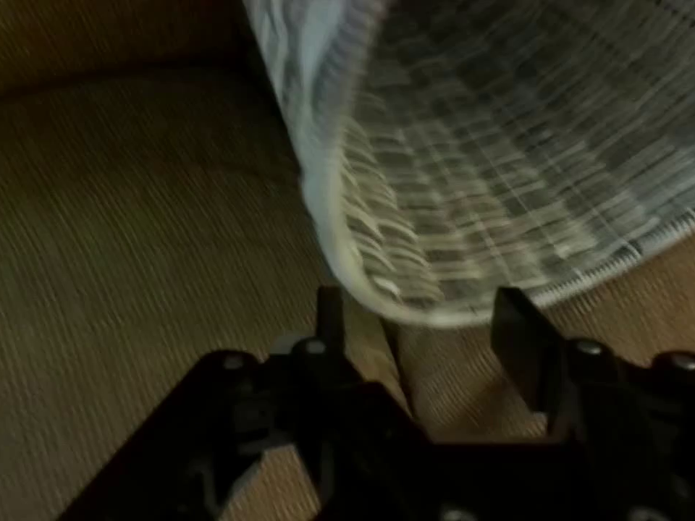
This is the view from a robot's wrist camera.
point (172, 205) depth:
29.6 centimeters
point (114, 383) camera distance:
23.9 centimeters
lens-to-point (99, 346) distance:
24.4 centimeters
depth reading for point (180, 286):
27.0 centimeters
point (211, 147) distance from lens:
32.5 centimeters
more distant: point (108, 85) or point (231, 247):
Point (108, 85)
